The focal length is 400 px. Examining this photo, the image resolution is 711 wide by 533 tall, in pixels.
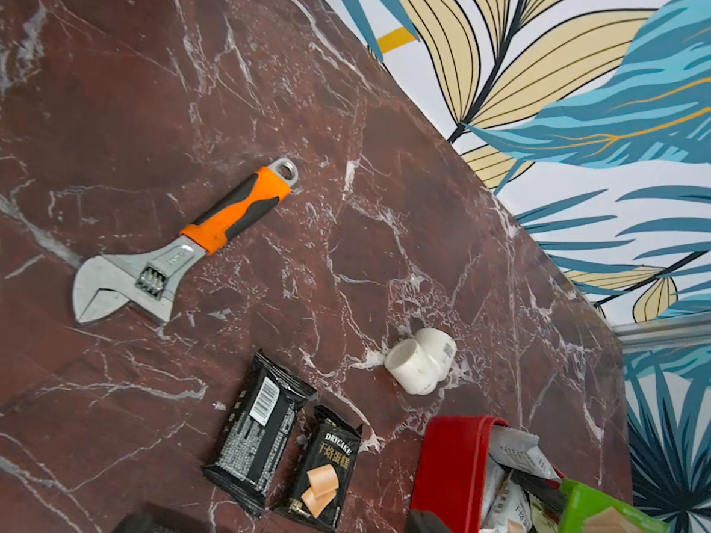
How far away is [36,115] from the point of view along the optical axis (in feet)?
0.699

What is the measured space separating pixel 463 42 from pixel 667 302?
0.570 meters

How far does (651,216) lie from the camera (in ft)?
2.140

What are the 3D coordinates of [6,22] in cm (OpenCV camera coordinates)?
(-20.5, -13.6, 21.4)

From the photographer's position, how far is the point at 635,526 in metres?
0.256

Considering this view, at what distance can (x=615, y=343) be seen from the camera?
79.0 centimetres

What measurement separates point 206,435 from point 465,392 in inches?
11.57

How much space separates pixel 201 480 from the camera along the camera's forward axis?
227mm

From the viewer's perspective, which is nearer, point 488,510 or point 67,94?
point 67,94

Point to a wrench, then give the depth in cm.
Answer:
[177,246], 24.5 cm

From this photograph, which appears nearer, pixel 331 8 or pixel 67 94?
pixel 67 94

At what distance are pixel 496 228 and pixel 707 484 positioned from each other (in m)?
0.492

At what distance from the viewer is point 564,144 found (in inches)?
22.81

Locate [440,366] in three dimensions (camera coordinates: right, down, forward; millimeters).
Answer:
(70, 83, 366)

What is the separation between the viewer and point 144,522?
78 mm

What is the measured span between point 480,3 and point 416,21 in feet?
0.203

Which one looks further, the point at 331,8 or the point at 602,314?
the point at 602,314

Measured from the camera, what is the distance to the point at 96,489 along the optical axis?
0.605 feet
